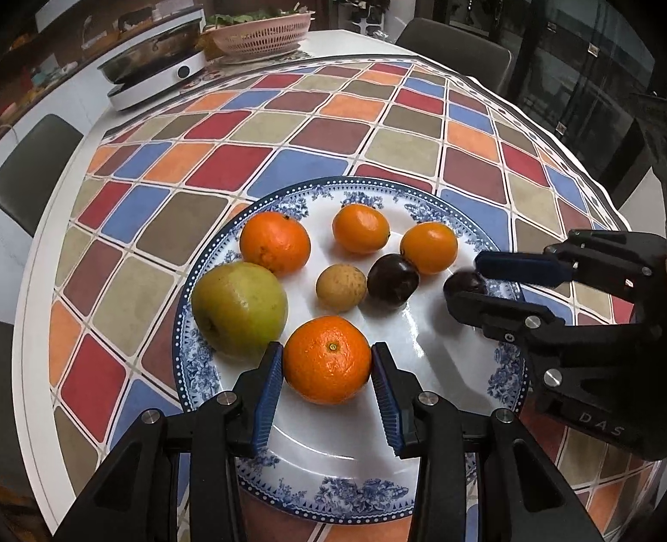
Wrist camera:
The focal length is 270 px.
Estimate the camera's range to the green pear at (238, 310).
10.7 centimetres
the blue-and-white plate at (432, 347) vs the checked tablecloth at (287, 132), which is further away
the checked tablecloth
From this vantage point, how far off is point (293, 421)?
11.8 centimetres
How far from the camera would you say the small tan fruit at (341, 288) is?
13.5 centimetres
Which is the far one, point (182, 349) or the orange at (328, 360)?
point (182, 349)
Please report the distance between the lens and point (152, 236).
18.3 centimetres
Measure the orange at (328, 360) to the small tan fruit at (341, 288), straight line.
4.6 centimetres
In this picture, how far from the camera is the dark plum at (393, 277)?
13.5 centimetres
